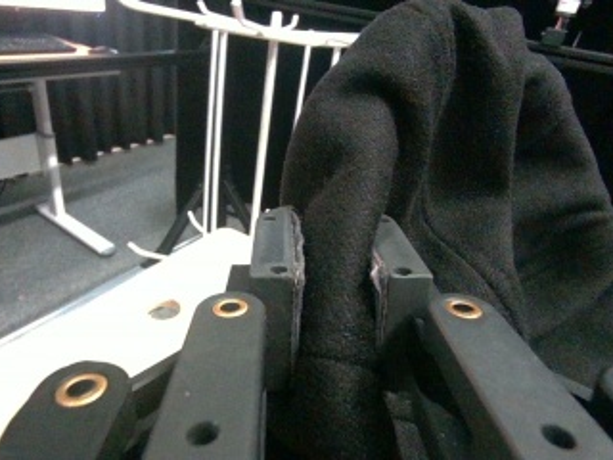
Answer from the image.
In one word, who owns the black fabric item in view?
Unknown; a photo can't tell me who owns it.

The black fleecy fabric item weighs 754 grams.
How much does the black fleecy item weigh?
It weighs 754 grams.

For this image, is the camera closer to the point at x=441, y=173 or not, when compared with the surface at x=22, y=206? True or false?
True.

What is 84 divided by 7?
84 divided by 7 is 12.

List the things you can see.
I can see my gripper, a black fleecy cloth, a white rack with hooks, a white surface, a desk, a grey carpet and dark curtains.

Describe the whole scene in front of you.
My gripper's two dark jaws are closed around a fold of black, fleecy fabric. Behind it are a white wire rack with hooks and a white surface, and further back there is a desk leg on a grey carpet with dark curtains beyond.

